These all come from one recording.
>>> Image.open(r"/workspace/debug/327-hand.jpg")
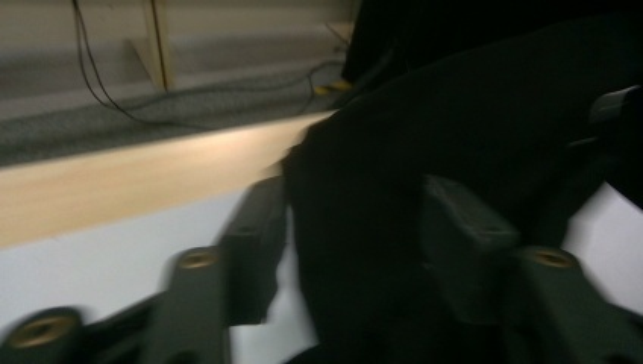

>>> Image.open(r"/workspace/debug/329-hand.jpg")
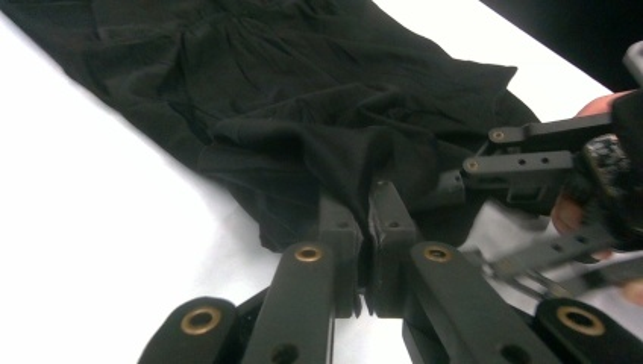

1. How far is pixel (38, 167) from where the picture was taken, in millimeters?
Roughly 158 mm.
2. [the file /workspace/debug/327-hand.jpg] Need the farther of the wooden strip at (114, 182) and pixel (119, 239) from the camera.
The farther one is the wooden strip at (114, 182).
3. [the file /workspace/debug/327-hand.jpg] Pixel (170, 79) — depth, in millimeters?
Approximately 1340 mm.
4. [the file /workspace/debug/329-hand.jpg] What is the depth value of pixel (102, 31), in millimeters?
Pixel (102, 31) sits about 211 mm away.
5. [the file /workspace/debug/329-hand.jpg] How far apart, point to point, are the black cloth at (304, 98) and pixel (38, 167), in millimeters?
Looks like 148 mm.
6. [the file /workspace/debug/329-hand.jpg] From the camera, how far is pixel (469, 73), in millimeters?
Looks like 290 mm.
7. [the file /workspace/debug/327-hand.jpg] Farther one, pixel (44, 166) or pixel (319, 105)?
Pixel (319, 105), by depth.
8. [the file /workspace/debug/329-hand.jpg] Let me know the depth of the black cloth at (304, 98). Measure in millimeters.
It's roughly 219 mm from the lens.
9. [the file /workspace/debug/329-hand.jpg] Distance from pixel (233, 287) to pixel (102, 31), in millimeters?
roughly 187 mm
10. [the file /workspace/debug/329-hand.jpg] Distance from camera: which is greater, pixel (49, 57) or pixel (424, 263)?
Pixel (49, 57) is further away.
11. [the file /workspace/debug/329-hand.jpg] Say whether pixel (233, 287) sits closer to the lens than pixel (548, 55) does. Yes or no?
yes
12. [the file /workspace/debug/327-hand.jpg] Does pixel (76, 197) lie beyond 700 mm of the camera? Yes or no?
no
